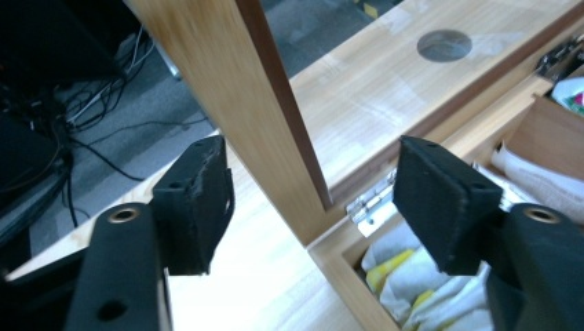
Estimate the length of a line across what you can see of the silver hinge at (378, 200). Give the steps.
Real size ≈ 1.8 cm
Edges: (369, 189), (391, 216)
Size in pixels = √((391 − 369)² + (216 − 189)²) = 35 px
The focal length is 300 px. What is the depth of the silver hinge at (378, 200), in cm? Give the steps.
Depth = focal length × real size / size in pixels = 300 × 1.8 / 35 = 15.4 cm
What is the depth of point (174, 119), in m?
1.339
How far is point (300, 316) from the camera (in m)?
0.201
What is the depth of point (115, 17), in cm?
164.5
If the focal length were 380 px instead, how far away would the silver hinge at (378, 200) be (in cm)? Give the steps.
Depth = focal length × real size / size in pixels = 380 × 1.8 / 35 = 19.5 cm
